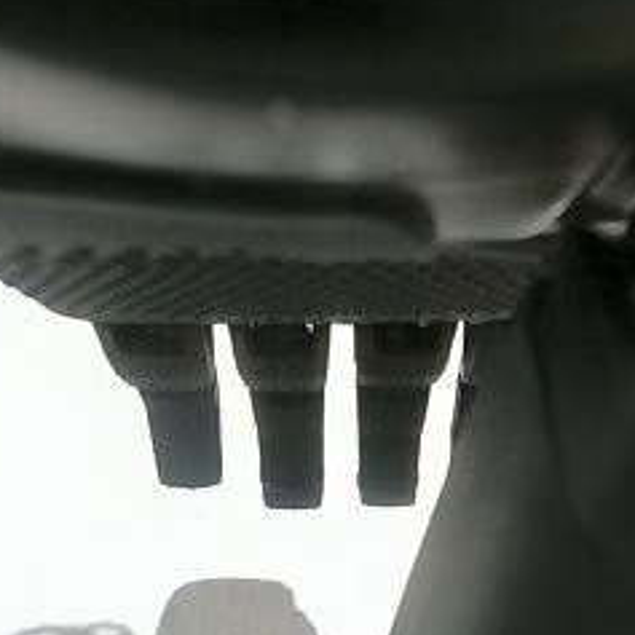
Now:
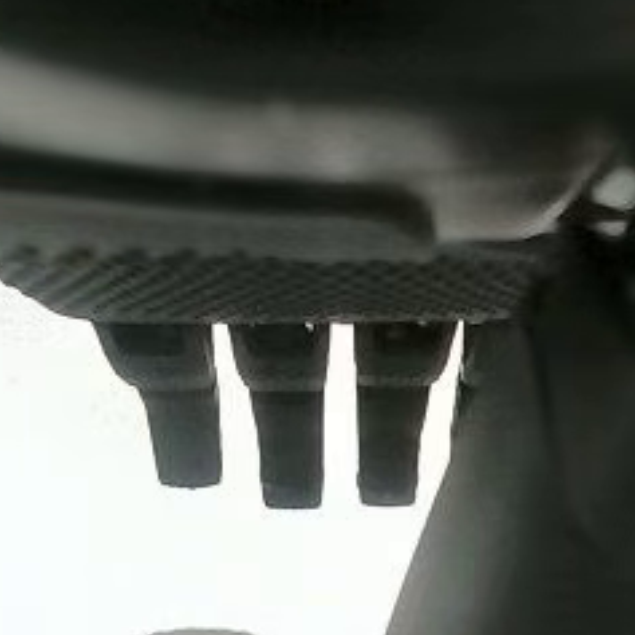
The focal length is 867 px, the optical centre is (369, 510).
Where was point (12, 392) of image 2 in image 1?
[4, 379]
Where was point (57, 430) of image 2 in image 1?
[48, 417]
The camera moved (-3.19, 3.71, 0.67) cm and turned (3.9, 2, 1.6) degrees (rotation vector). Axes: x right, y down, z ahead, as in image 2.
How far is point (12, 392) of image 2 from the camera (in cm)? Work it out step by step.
Same point in image 1: (4, 379)
Lens distortion: small
With the camera's turn undone = (4, 379) rotated by (-3.9, -2, -1.6) degrees = (-32, 448)
Disparity in y = 448 - 392 = 56 px
Pixels from centre = 448 - 510 = -62 px
Depth = (focal length × move down - pixels from centre × move ahead) / disparity = (867 × 3.71 - (-62) × 0.67) / 56 = (3216.57 - (-41.54)) / 56 = 3258.11 / 56 = 58.2 cm
